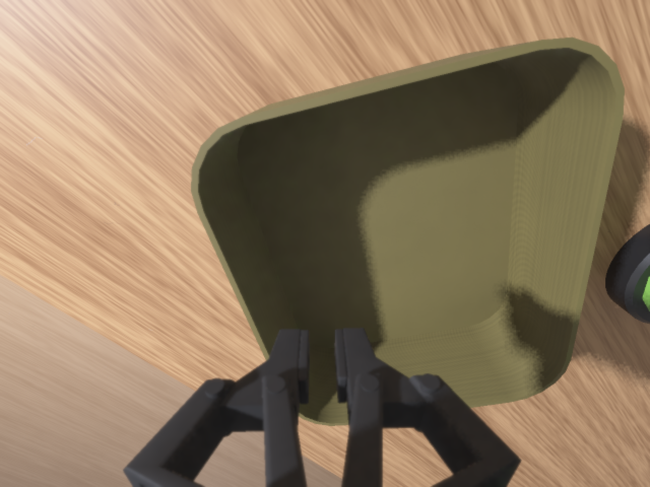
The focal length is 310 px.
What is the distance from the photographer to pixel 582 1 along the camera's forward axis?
15.1 cm

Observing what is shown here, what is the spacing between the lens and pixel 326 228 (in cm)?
20.7

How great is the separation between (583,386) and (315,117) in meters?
0.345

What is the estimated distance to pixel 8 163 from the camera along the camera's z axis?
189 millimetres

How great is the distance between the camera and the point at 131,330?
25.5cm

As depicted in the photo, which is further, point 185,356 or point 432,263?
point 185,356

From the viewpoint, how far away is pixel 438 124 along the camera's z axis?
0.176m

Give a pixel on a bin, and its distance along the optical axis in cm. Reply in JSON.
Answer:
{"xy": [423, 216], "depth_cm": 20.3}

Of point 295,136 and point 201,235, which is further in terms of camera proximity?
point 201,235

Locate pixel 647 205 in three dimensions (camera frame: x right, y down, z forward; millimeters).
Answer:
(214, -25, 203)

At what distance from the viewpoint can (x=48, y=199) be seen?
0.657 ft

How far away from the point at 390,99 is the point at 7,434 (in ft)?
7.520

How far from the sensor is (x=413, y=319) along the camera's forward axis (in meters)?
0.245

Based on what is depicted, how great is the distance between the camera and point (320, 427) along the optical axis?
32.0cm

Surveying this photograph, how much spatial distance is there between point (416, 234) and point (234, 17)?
0.535 ft

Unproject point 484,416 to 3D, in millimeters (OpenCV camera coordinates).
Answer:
(163, 176, 311)

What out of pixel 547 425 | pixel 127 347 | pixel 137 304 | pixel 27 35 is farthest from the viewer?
pixel 547 425

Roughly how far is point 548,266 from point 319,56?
0.172 metres
